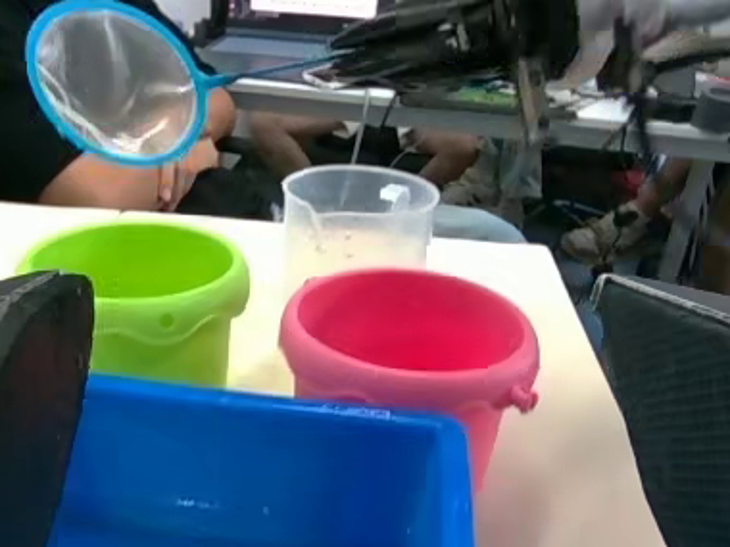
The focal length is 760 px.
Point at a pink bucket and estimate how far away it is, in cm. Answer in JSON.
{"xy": [394, 338], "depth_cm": 39.0}
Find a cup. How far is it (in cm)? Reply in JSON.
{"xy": [143, 329], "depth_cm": 33.1}
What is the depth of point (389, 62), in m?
0.36
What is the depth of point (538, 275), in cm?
58.7
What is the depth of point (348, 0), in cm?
135.9
